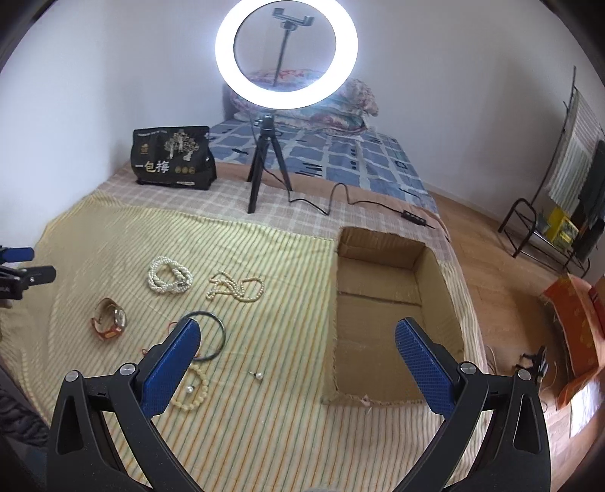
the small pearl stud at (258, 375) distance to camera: 23.7 centimeters.
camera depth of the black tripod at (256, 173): 45.3 centimeters.
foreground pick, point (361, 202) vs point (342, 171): Point (361, 202).
